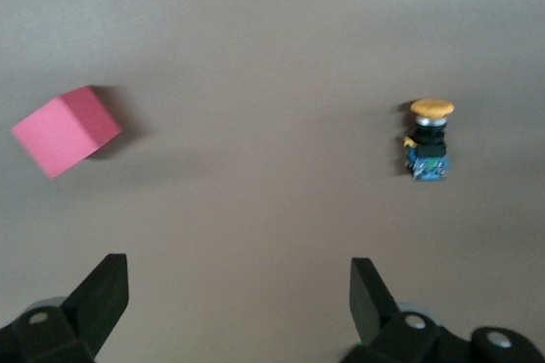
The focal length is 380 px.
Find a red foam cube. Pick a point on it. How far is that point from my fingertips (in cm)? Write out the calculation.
Where the fingertips would meet: at (239, 278), depth: about 16.4 cm
Red foam cube: at (74, 125), depth: about 34.2 cm
Ahead = object depth - fingertip depth = 34.2 - 16.4 = 17.8 cm
Right of the fingertips: about -16.0 cm
Down from the fingertips: about -7.1 cm
Total distance = sqrt(ahead^2 + right^2 + down^2) = sqrt(17.8^2 + (-16.0)^2 + (-7.1)^2) = 25.0 cm
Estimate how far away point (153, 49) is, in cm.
38.0
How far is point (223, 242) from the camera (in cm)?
44.5
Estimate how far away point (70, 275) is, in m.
0.464
